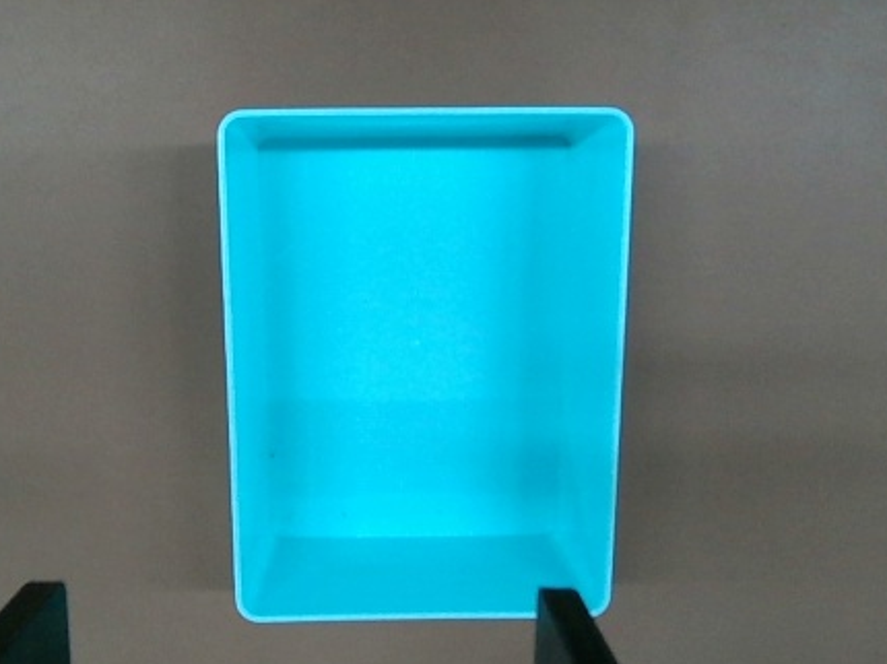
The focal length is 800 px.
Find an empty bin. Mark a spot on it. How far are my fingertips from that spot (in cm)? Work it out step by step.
Where the fingertips would meet: at (309, 605), depth ≈ 16.4 cm
Empty bin: at (423, 120), depth ≈ 49.4 cm
Forward = object depth - fingertip depth = 49.4 - 16.4 = 33.0 cm
Right of the fingertips ≈ 4.9 cm
Down from the fingertips ≈ -18.0 cm
Distance = √(forward² + right² + down²) = √(33.0² + 4.9² + (-18.0)²) = 37.9 cm
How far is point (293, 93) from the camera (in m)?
0.550
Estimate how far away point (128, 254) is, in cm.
56.8
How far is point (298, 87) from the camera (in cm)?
54.9
